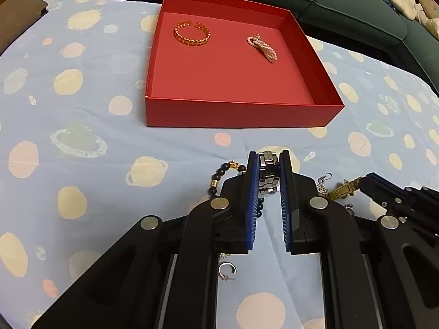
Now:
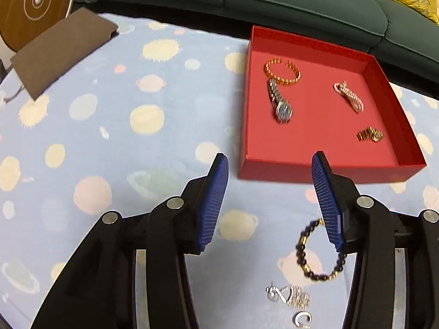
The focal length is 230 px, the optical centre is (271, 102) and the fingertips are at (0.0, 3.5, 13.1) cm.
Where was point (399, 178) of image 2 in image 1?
[318, 123]
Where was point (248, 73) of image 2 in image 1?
[158, 29]
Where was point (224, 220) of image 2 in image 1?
[135, 167]
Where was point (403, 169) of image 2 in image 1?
[319, 110]
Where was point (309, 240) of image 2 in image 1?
[220, 183]
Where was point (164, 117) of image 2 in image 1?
[83, 77]
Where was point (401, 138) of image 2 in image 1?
[315, 82]
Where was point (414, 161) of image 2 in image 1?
[330, 102]
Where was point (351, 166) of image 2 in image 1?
[257, 104]
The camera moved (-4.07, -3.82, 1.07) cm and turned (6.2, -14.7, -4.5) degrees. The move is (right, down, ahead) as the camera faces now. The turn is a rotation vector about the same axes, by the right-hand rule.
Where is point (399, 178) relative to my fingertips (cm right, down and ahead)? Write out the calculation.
Match in image 1: (318, 123)
Lens distortion: too large to triangulate
Depth by eye: about 26.4 cm
Right of the camera: about 17.4 cm
Down from the camera: about 10.3 cm
From the fingertips = (right, down, depth) - fingertips = (17.4, 10.3, 26.4) - (0.0, 3.5, 13.1) = (17.4, 6.8, 13.3) cm
Between the fingers? no
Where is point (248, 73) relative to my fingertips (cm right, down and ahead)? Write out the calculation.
Match in image 1: (158, 29)
Lens distortion: too large to triangulate
Depth by eye: about 28.7 cm
Right of the camera = (x - centre x) * depth / focal length = (248 - 271) * 28.7 / 230 = -2.9 cm
Down from the camera = (y - centre y) * depth / focal length = (73 - 102) * 28.7 / 230 = -3.6 cm
From the fingertips = (right, down, depth) - fingertips = (-2.9, -3.6, 28.7) - (0.0, 3.5, 13.1) = (-2.9, -7.1, 15.6) cm
Between the fingers? no
